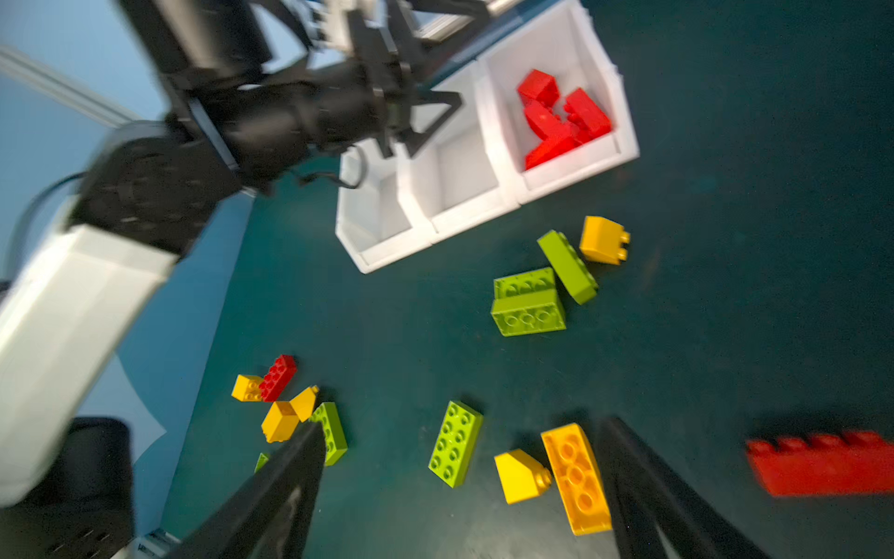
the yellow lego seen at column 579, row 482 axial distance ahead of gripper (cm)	8.8
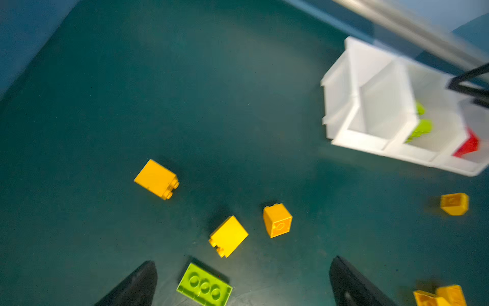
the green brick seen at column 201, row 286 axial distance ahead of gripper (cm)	6.1
